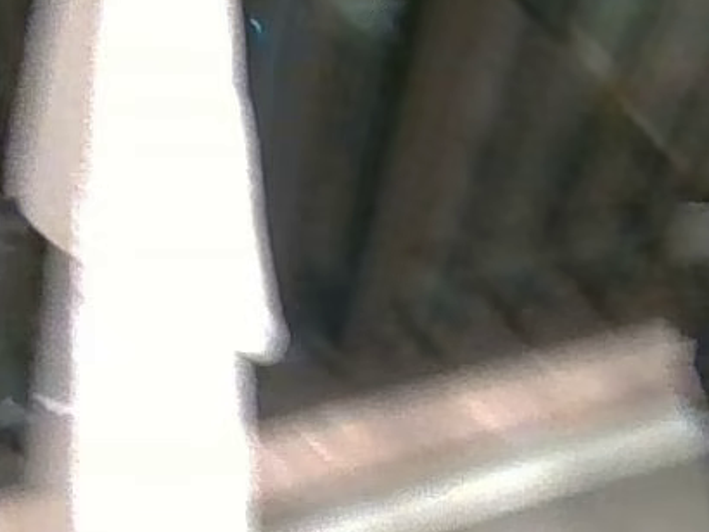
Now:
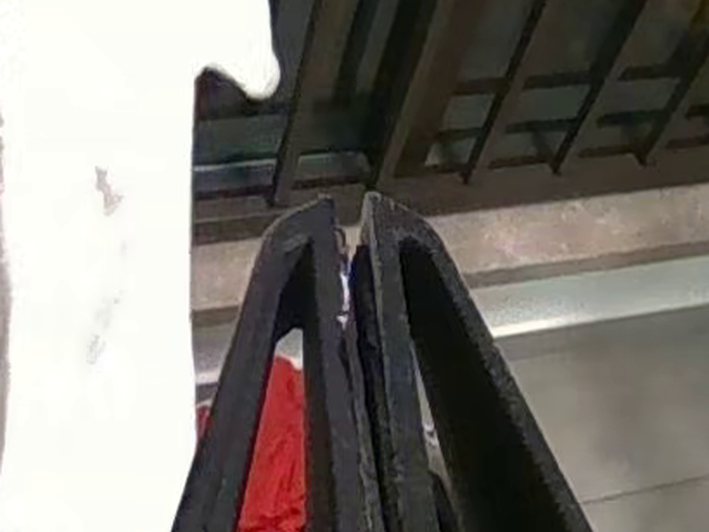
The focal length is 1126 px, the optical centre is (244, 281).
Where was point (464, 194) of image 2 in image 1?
[425, 361]
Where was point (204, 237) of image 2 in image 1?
hidden
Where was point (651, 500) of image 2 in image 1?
out of view
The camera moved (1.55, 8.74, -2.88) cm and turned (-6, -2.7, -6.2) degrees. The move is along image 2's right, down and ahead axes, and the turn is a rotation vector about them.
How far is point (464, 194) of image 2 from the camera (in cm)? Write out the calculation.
In image 1: (425, 361)
Lens distortion: small
Corrected for the turn = (425, 361) rotated by (6, 2.7, 6.2) degrees = (476, 265)
Parallax in y = 265 - 194 = 71 px
Pixels from centre = 265 - 281 = -16 px
Depth = (focal length * move down - pixels from centre * move ahead) / parallax = (1126 * 8.74 - (-16) * (-2.88)) / 71 = (9841.24 - 46.08) / 71 = 9795.16 / 71 = 138.0 cm
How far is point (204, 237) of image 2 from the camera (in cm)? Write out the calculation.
In image 1: hidden, so can't triangulate
Depth: about 133.6 cm
